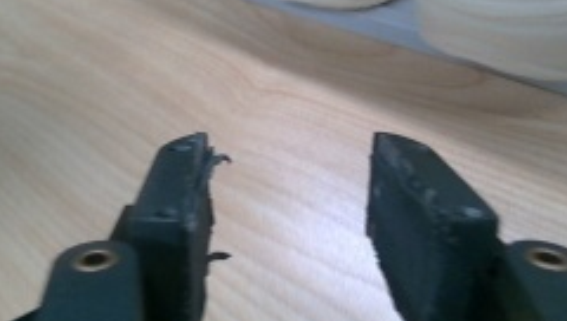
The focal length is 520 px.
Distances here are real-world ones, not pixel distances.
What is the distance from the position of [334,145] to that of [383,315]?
7.3cm

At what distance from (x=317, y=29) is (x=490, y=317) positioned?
204mm

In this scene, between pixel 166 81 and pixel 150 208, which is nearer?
pixel 150 208

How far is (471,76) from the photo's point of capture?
8.45 inches

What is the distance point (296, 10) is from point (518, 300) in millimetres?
223

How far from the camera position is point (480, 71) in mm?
214

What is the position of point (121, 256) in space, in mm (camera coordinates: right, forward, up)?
(-22, 69, -13)

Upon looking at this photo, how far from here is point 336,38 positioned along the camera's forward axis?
25.2 centimetres

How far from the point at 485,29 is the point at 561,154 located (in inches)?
2.08

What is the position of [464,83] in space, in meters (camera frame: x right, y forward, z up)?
(0.073, 0.214, 0.031)

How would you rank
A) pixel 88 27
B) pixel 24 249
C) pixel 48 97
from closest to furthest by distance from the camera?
1. pixel 24 249
2. pixel 48 97
3. pixel 88 27

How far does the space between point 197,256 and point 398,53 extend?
179mm

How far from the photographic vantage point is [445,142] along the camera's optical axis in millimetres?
201

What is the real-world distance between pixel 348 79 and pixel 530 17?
8.7 cm

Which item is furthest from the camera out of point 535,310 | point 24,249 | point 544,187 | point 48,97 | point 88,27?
point 88,27

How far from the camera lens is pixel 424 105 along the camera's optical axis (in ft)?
0.702

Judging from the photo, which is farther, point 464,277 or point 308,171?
point 308,171

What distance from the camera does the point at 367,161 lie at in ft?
0.681

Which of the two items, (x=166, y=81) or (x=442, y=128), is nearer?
(x=442, y=128)

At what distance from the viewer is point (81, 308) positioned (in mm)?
60

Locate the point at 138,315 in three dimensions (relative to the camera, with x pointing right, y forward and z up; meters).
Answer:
(-0.017, 0.060, -0.018)

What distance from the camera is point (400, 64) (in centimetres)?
23.0

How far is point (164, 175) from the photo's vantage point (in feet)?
0.279
